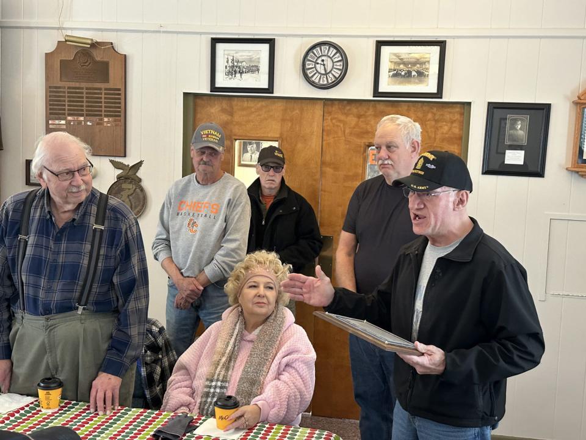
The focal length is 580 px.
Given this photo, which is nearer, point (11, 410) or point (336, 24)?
point (11, 410)

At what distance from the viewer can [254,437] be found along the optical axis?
1610 mm

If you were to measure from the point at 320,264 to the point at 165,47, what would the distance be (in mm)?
1615

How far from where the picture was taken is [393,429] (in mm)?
1806

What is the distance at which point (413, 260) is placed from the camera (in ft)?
5.64

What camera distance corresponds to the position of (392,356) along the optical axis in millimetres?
2318

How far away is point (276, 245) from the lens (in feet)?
10.3

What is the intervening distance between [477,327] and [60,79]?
3025 mm

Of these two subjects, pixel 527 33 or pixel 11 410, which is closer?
pixel 11 410

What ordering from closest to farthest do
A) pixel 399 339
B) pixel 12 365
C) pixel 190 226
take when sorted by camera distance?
pixel 399 339 → pixel 12 365 → pixel 190 226

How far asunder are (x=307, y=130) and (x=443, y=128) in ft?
2.61

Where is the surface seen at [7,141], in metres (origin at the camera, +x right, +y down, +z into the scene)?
(-1.80, -0.50, 3.65)

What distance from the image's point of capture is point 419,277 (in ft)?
5.57

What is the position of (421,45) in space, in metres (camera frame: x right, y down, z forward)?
(0.73, -0.99, 3.27)

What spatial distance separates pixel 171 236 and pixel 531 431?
2.31 meters

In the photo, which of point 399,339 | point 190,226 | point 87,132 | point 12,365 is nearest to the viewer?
point 399,339

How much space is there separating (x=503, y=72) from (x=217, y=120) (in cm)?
168

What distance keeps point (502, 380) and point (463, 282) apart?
30 cm

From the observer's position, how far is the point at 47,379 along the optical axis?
1711mm

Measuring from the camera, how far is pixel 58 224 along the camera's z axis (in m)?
1.94

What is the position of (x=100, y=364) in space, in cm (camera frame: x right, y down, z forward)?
(-65, 49, 196)

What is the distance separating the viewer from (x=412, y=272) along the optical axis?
1.71 m
